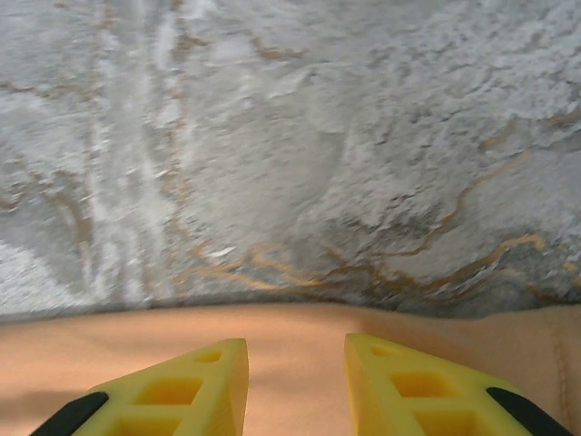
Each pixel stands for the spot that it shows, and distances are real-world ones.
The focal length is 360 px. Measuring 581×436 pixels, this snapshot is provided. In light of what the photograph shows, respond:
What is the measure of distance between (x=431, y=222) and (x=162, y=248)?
9.1 centimetres

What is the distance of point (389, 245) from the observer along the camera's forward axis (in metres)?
0.102

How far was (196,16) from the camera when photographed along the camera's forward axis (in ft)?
0.357

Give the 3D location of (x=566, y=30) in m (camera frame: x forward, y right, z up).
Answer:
(0.080, 0.062, 0.043)

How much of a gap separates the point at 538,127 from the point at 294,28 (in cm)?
6.9

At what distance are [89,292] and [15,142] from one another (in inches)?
2.70

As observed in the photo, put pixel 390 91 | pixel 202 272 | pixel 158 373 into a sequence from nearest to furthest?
pixel 158 373, pixel 390 91, pixel 202 272

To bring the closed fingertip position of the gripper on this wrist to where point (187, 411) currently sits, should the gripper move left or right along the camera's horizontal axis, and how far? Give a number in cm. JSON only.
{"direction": "left", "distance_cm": 1.9}

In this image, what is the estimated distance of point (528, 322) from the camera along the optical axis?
86 mm

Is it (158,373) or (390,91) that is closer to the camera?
(158,373)

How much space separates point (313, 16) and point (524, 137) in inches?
2.50

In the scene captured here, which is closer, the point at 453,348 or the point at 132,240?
the point at 453,348

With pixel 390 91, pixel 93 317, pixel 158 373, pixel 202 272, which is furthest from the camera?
pixel 93 317

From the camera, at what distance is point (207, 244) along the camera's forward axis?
0.122 metres

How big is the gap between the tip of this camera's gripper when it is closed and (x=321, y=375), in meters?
0.021

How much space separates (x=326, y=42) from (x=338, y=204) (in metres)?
0.045

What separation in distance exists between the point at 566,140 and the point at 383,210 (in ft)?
0.151

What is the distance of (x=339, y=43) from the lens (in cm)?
9.6

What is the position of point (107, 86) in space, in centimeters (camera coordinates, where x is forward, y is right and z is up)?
(12.4, -6.5, 4.7)

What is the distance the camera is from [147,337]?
129mm

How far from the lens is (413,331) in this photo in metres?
0.097

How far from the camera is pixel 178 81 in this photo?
0.376 ft

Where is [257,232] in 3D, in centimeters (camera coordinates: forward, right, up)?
(11.5, -1.1, -0.4)

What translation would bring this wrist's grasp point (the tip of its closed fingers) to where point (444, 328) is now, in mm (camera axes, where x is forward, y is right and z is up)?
(0, 40, 6)

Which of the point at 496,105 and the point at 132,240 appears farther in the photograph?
the point at 132,240

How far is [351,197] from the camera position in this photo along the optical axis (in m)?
0.103

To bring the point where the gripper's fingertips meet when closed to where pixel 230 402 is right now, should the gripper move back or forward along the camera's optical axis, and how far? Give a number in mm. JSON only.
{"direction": "back", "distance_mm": 20}
